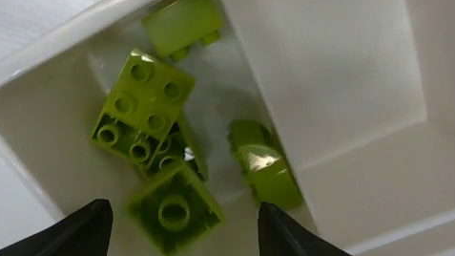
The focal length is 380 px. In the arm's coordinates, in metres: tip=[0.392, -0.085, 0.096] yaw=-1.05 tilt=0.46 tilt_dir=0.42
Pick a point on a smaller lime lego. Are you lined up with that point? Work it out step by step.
Smaller lime lego: at (174, 208)
Going straight down, the gripper lands at: (179, 192)
Offset right in the picture ≈ -0.003 m
Offset up in the picture ≈ -0.009 m
Picture right, in the arm's axes = (cos(yaw), sin(yaw)) = (cos(-1.05), sin(-1.05)) = (0.498, -0.867)
Picture up, in the arm's axes = (-sin(yaw), cos(yaw)) = (0.867, 0.498)
Move = offset right × picture right + offset up × picture up = -0.003 × (0.498, -0.867) + (-0.009) × (0.867, 0.498) = (-0.009, -0.002) m
New position = tip + move = (0.392, -0.085) + (-0.009, -0.002) = (0.383, -0.087) m
Distance to move = √((-0.009)² + (-0.002)²) = 0.009 m
Lined up (within 0.02 m)? 0.009 < 0.02, so yes
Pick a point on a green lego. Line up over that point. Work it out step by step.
Green lego: at (185, 19)
Going straight down, the gripper lands at: (179, 192)
Offset right in the picture ≈ 0.003 m
Offset up in the picture ≈ 0.070 m
Picture right, in the arm's axes = (cos(yaw), sin(yaw)) = (cos(-1.05), sin(-1.05)) = (0.498, -0.867)
Picture up, in the arm's axes = (-sin(yaw), cos(yaw)) = (0.867, 0.498)
Move = offset right × picture right + offset up × picture up = 0.003 × (0.498, -0.867) + 0.070 × (0.867, 0.498) = (0.062, 0.032) m
New position = tip + move = (0.392, -0.085) + (0.062, 0.032) = (0.454, -0.053) m
Distance to move = √(0.062² + 0.032²) = 0.070 m
Lined up before the move (within 0.02 m)? 0.070 ≥ 0.02, so no
